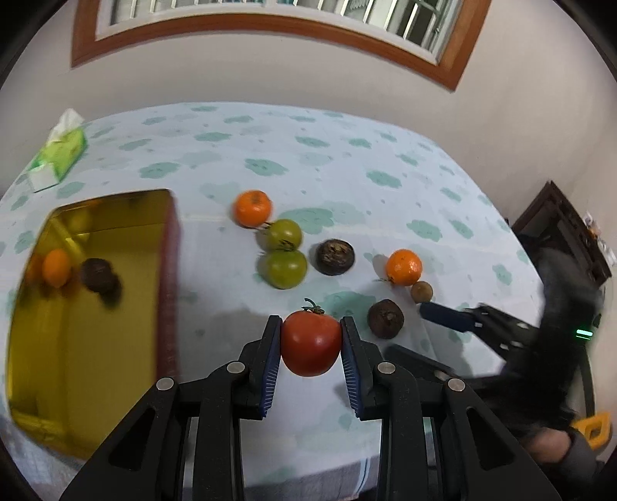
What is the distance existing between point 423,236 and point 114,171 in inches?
19.10

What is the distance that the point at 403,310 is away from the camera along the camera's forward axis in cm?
22.9

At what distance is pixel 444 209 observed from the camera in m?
0.383

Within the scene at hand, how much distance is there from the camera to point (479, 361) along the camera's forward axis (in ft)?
0.683

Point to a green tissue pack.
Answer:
(58, 156)

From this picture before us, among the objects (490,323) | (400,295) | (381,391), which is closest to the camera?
(381,391)

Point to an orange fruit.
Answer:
[57,267]

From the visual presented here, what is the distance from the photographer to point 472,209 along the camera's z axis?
431mm

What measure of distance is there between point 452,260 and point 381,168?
219mm

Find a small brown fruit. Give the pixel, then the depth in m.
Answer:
[421,291], 0.226 m

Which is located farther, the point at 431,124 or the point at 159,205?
the point at 431,124

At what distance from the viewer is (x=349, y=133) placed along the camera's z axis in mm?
486

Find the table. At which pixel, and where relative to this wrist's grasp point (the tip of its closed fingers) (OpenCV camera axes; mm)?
(347, 162), offset (67, -209, 259)

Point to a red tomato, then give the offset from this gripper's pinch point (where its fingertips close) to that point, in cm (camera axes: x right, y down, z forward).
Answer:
(311, 343), offset (0.1, 0.2, -2.8)

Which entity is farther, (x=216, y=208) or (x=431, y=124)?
(x=431, y=124)

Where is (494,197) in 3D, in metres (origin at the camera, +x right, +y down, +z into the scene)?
(1.221, -0.421, 1.179)

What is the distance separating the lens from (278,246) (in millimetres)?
212

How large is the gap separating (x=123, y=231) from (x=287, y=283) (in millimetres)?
195

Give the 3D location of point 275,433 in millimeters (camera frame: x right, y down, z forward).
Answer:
(-25, 126, 139)

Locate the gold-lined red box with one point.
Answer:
(116, 308)

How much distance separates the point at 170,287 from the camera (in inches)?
6.50

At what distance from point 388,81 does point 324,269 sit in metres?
0.823

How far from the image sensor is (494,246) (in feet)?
1.197
